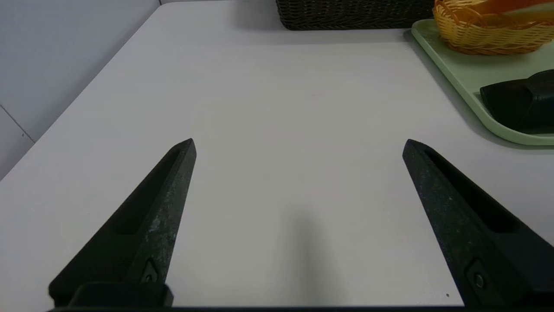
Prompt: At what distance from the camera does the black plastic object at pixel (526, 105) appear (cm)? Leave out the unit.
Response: 23.5

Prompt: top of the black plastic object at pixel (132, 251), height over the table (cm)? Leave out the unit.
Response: 11.8

